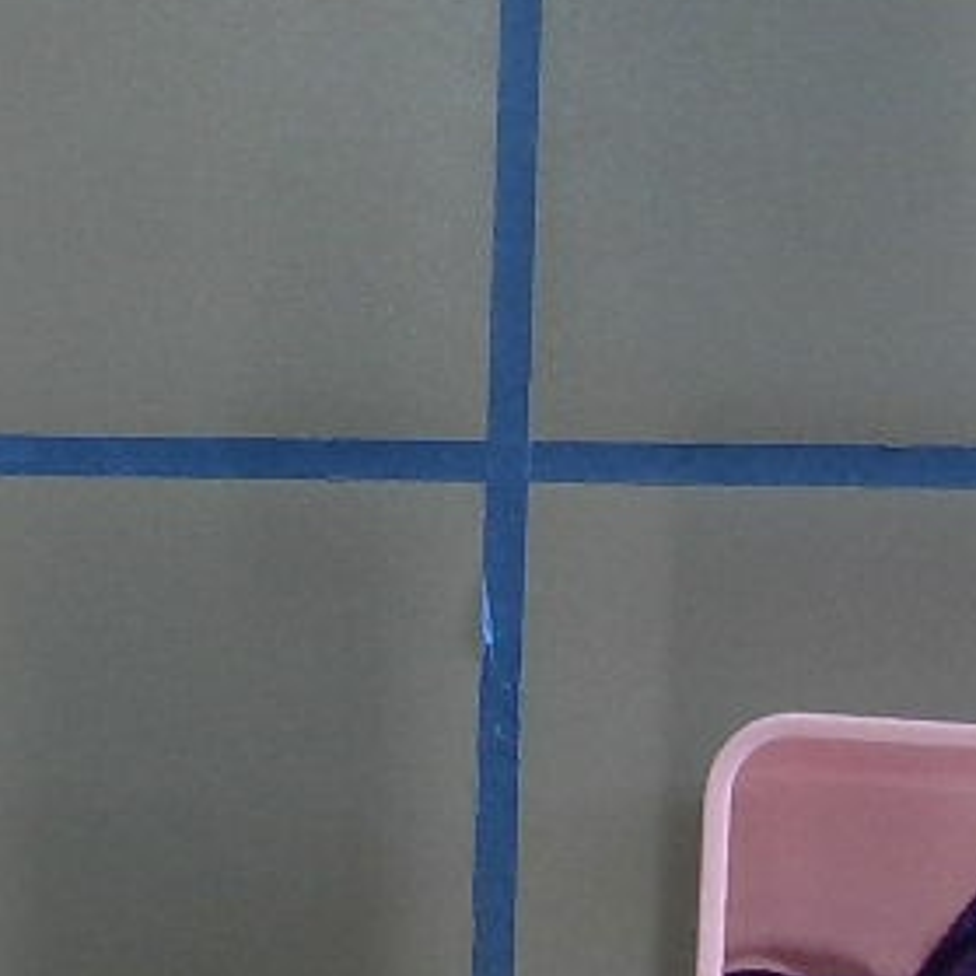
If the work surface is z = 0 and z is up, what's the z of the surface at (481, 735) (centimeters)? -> 0.0 centimetres
